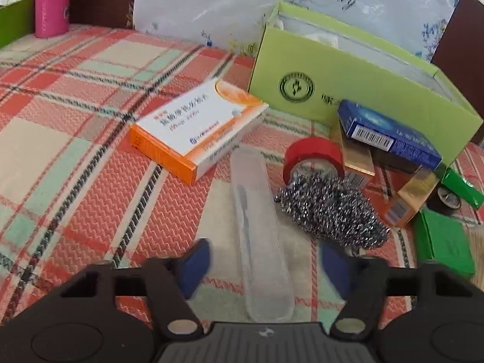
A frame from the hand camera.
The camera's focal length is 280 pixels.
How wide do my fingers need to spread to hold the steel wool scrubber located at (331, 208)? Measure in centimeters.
4.3 cm

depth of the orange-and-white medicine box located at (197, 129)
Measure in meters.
0.213 m

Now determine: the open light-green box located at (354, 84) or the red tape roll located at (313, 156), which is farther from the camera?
The open light-green box

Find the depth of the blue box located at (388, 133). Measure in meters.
0.241 m

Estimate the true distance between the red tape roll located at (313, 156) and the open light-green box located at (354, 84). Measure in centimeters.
11.9 cm

